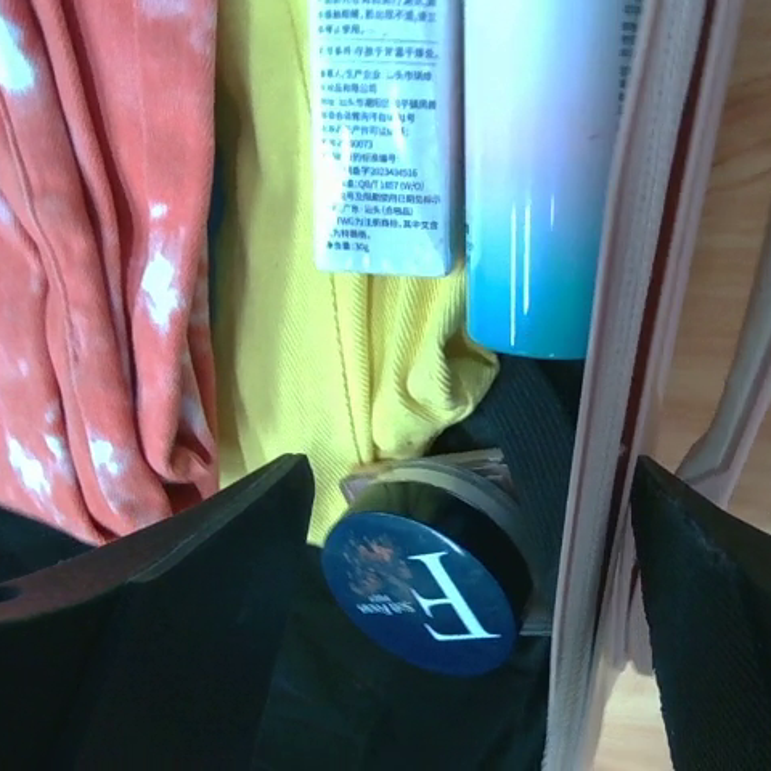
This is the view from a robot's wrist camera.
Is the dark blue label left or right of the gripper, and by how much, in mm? left: 14 millimetres
